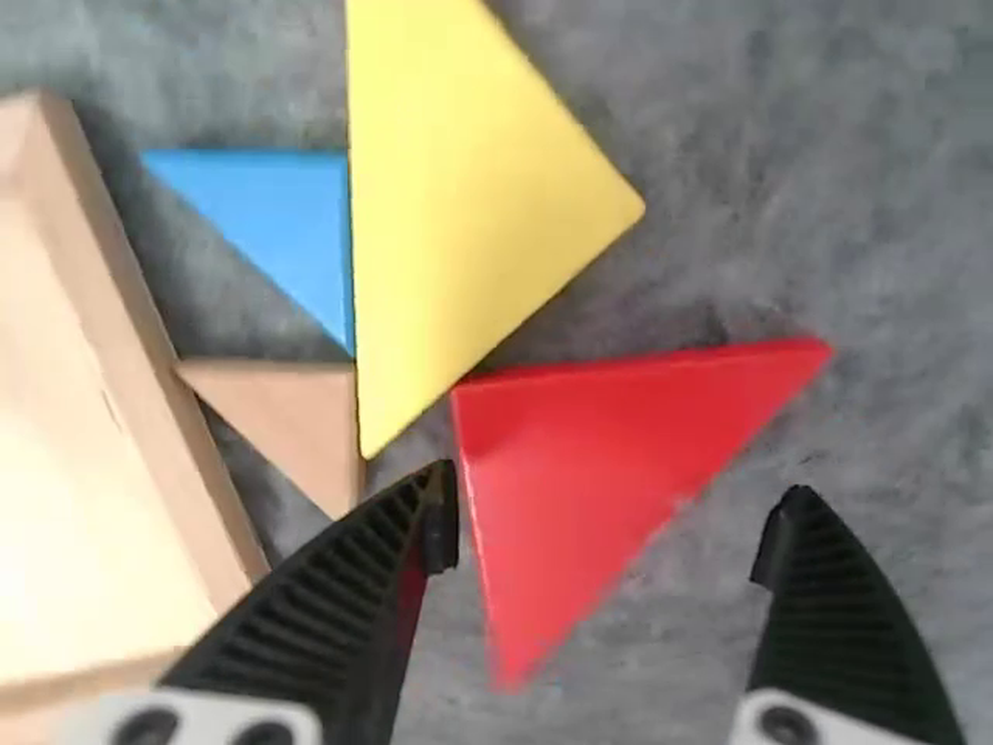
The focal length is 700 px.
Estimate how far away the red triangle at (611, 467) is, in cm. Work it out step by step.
True size: about 4.2 cm
Edges: (509, 370), (667, 521)
Apparent size = sqrt((667 - 509)^2 + (521 - 370)^2) = 219 px
Distance = focal length * true size / apparent size = 700 * 4.2 / 219 = 13.4 cm
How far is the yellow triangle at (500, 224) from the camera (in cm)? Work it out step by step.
True size: about 4.8 cm
Edges: (352, 229), (637, 221)
Apparent size = sqrt((637 - 352)^2 + (229 - 221)^2) = 285 px
Distance = focal length * true size / apparent size = 700 * 4.8 / 285 = 11.8 cm
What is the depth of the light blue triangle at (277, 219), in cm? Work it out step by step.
True size: about 2.4 cm
Edges: (244, 256), (340, 152)
Apparent size = sqrt((340 - 244)^2 + (256 - 152)^2) = 142 px
Distance = focal length * true size / apparent size = 700 * 2.4 / 142 = 11.8 cm
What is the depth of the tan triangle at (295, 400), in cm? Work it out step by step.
True size: about 2.2 cm
Edges: (254, 446), (330, 363)
Apparent size = sqrt((330 - 254)^2 + (446 - 363)^2) = 113 px
Distance = focal length * true size / apparent size = 700 * 2.2 / 113 = 13.6 cm
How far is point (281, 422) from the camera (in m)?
0.131
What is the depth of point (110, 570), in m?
0.148
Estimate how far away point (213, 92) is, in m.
0.120
